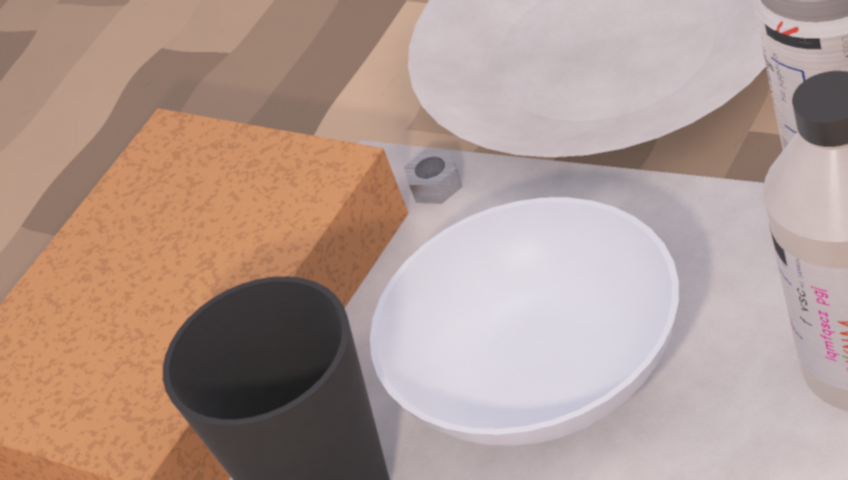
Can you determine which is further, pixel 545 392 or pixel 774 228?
pixel 545 392

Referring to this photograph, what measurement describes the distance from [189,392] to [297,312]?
5.9 centimetres

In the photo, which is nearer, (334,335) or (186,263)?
(334,335)

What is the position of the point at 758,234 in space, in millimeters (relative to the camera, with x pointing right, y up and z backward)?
(159, 3, -948)

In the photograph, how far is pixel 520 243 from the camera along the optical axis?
0.954 metres

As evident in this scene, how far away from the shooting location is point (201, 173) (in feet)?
3.338

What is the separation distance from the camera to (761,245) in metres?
0.943

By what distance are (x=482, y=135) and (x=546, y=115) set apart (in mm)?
42

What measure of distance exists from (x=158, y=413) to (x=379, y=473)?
107mm

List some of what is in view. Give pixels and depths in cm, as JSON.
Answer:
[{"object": "bowl", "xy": [526, 320], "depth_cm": 94.5}]

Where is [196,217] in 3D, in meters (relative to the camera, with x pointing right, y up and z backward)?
(-0.114, 0.011, -0.994)

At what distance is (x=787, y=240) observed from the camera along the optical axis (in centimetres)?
80.2

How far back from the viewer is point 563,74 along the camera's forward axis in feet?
3.496

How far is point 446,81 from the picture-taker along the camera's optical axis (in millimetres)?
1071

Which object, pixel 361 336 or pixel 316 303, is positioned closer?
pixel 316 303

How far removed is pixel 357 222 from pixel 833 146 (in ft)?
0.945

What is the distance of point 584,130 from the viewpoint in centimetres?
102.2

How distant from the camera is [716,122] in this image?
101.3 cm
